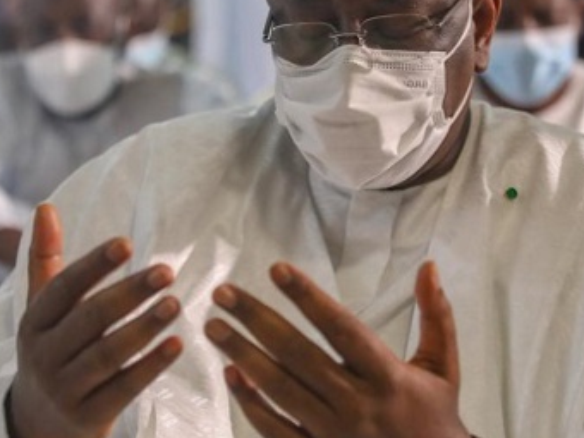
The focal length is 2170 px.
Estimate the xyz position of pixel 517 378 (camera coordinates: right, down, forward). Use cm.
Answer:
(32, 22, 303)

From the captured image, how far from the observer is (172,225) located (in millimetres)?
3155

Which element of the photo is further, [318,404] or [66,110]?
[66,110]

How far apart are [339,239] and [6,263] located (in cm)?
303

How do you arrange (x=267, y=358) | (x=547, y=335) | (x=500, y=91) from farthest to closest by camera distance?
(x=500, y=91), (x=547, y=335), (x=267, y=358)

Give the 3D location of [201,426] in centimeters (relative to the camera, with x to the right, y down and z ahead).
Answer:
(-12, 28, 296)

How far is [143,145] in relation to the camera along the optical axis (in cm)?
327

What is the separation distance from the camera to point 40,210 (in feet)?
8.72

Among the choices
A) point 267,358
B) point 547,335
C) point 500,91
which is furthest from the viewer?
point 500,91

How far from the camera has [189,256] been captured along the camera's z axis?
10.3ft

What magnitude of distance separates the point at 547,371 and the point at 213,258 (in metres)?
0.51

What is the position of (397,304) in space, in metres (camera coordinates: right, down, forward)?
(0.15, 0.12, 3.10)

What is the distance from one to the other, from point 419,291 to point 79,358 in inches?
16.0

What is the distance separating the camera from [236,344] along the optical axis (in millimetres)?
2419

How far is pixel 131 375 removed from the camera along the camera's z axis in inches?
99.1

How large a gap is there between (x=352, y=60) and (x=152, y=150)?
0.41 m

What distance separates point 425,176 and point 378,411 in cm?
83

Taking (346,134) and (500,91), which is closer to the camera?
(346,134)

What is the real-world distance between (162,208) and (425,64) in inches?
17.4

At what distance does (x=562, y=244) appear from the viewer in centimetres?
306

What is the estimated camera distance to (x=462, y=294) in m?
3.08

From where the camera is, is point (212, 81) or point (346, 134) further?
point (212, 81)

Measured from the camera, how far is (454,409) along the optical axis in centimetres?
251
